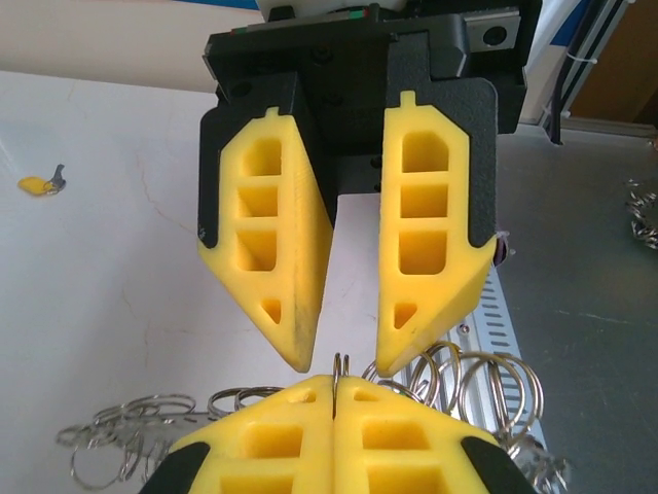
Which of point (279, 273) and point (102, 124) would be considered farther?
point (102, 124)

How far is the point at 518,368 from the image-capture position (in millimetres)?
381

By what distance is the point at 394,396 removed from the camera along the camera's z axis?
0.260 ft

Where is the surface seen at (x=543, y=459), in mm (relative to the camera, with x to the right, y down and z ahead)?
(174, 173, 325)

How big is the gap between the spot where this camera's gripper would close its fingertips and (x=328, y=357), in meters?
0.287

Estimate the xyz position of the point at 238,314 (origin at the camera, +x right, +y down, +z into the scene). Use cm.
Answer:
(-8.9, 6.6, 39.3)

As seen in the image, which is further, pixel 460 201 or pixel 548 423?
pixel 548 423

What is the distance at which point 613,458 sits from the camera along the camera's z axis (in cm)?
33.4

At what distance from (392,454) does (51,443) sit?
13.77 inches

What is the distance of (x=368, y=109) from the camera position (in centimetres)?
12.4

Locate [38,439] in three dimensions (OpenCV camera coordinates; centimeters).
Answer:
(-22.2, 14.7, 30.5)

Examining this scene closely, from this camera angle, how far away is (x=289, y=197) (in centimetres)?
10.1

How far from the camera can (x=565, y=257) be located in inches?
19.15

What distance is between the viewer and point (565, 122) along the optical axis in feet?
2.238

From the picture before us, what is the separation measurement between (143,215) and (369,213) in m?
0.270

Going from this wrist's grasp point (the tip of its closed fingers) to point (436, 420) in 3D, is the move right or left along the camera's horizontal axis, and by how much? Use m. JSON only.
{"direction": "right", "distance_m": 0.017}

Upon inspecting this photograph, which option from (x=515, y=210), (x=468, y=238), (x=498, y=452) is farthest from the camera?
(x=515, y=210)

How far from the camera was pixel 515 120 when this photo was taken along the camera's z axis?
0.128 metres

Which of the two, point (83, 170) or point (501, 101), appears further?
point (83, 170)

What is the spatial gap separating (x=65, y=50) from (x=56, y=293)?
48.2 cm

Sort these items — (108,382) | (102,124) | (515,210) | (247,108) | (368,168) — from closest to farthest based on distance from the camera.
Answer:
(247,108)
(368,168)
(108,382)
(515,210)
(102,124)

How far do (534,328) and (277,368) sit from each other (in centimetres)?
26.5

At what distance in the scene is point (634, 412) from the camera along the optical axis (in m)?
0.363

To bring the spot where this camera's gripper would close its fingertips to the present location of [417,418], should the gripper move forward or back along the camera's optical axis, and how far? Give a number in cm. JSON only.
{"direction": "back", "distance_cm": 2.2}

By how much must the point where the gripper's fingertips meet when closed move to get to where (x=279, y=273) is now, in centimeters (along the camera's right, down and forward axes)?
(-1.4, -2.8, 0.5)

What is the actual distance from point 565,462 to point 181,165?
0.528m

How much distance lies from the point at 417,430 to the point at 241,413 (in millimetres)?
32
